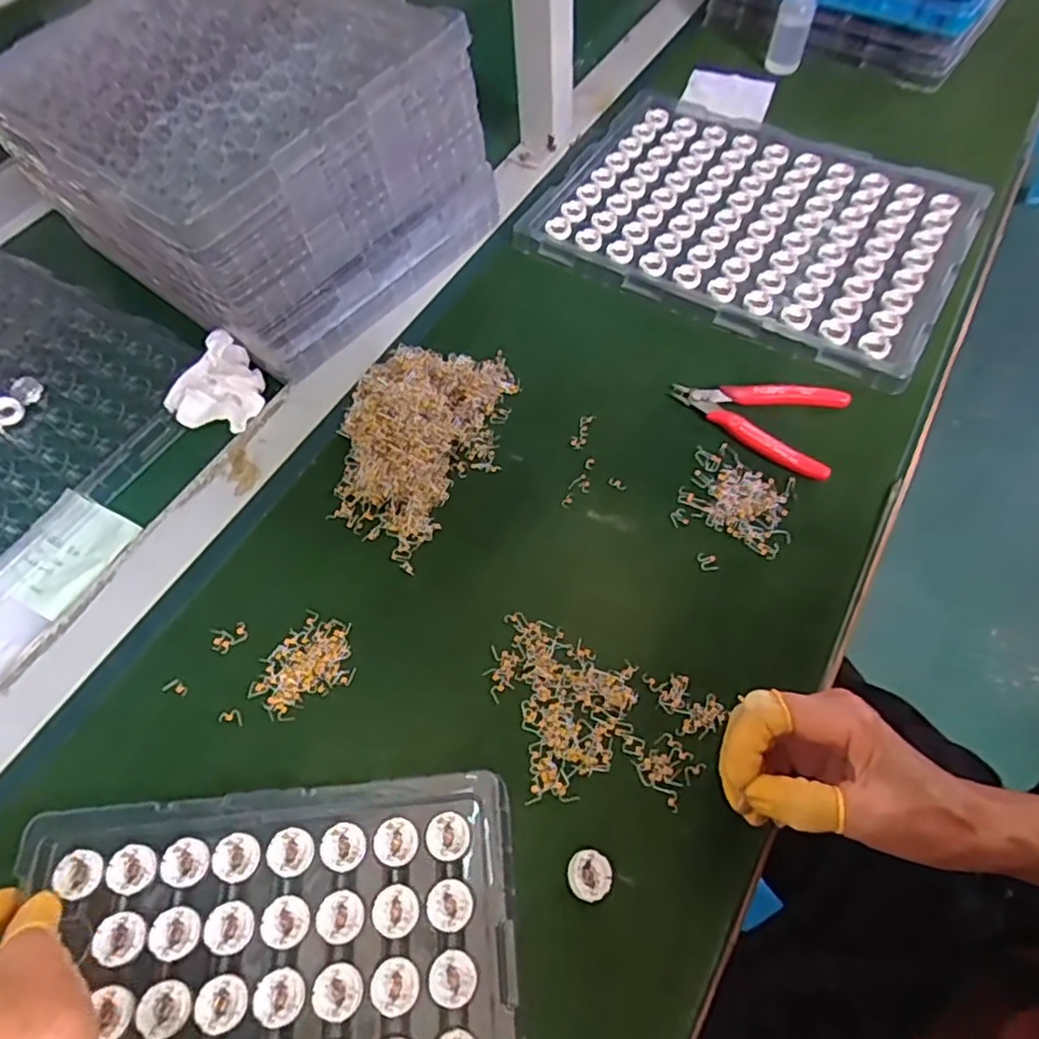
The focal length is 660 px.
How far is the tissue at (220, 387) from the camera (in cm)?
51.1
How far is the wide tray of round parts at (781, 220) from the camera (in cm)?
59.3
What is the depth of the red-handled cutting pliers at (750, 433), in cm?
48.7
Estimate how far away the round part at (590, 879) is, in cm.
34.6
